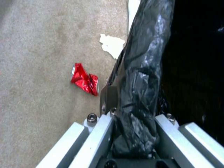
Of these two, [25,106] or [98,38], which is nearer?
[25,106]

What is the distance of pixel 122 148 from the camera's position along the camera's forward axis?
71mm

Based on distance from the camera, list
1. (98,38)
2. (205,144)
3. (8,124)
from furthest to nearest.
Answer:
1. (98,38)
2. (8,124)
3. (205,144)

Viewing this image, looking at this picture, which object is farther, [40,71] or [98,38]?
[98,38]

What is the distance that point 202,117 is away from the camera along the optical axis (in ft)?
0.65

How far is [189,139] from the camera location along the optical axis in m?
0.07

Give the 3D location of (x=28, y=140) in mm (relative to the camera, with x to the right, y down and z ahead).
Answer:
(-277, 142, 373)

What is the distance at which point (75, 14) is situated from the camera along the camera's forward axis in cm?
52.9

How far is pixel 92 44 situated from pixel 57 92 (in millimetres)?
217

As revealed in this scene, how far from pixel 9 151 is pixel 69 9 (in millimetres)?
465

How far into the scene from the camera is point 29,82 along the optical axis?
41.0cm

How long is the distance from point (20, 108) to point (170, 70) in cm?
46.3

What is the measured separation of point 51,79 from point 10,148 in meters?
0.20

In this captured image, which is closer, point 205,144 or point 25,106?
point 205,144

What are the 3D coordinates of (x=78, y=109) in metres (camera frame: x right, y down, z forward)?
(-0.132, 0.076, 0.444)

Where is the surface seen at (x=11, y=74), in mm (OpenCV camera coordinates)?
(-354, -21, 398)

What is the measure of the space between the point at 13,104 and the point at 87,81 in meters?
0.25

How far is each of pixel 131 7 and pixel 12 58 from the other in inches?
22.57

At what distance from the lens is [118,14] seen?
1.996ft

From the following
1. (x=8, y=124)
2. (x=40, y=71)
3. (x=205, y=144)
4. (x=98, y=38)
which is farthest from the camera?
(x=98, y=38)

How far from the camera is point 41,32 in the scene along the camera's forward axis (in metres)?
0.46

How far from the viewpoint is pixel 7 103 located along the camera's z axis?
0.38 m

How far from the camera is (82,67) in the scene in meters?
0.45
